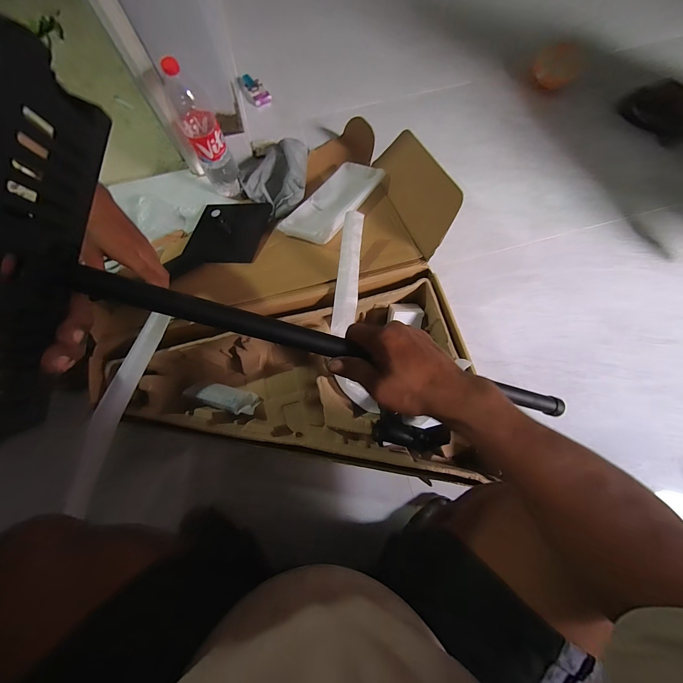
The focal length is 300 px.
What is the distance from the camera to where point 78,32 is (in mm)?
1211

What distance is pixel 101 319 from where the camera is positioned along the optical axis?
62.6 cm

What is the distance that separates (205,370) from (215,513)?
1.004 ft

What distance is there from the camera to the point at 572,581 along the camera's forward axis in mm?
255

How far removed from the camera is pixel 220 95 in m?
0.71

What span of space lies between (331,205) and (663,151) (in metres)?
1.02

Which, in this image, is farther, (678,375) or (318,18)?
(318,18)

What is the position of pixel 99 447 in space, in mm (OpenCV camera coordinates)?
(-448, 195, 552)

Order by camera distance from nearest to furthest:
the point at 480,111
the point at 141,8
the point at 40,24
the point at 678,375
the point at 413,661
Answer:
the point at 413,661, the point at 141,8, the point at 678,375, the point at 480,111, the point at 40,24

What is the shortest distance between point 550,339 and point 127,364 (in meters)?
0.95

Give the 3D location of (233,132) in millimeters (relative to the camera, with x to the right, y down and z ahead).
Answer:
(-287, -556, 795)

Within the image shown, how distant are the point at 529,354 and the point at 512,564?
21.16 inches

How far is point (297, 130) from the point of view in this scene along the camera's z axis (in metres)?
0.92

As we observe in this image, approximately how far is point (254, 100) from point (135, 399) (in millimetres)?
967

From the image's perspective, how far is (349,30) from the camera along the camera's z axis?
1.28 meters

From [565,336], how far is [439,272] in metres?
0.34

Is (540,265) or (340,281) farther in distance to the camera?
(540,265)

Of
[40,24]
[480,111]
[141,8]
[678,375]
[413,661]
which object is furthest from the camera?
[40,24]

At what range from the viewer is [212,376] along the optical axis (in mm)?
709

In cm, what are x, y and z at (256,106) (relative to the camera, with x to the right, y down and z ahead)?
(-27.2, -75.2, 95.6)

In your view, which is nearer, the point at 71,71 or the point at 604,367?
the point at 604,367

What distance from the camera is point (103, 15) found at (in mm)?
551

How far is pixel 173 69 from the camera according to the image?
0.58 metres
